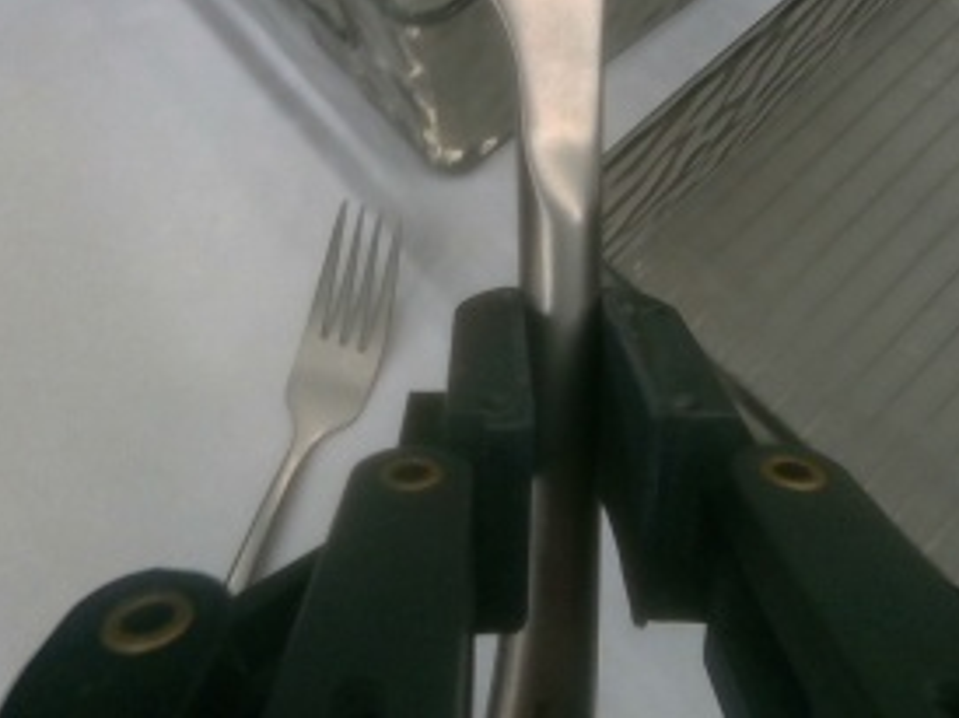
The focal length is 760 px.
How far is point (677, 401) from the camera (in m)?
0.074
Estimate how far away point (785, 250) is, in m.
0.220
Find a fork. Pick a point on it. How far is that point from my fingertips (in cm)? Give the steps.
Where the fingertips would meet: pixel (552, 342), depth: about 11.2 cm
Fork: pixel (341, 348), depth: about 21.7 cm
Ahead = object depth - fingertip depth = 21.7 - 11.2 = 10.5 cm
Right of the fingertips: about -5.2 cm
Down from the fingertips: about 0.8 cm
Distance = sqrt(ahead^2 + right^2 + down^2) = sqrt(10.5^2 + (-5.2)^2 + 0.8^2) = 11.7 cm
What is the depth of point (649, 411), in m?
0.073
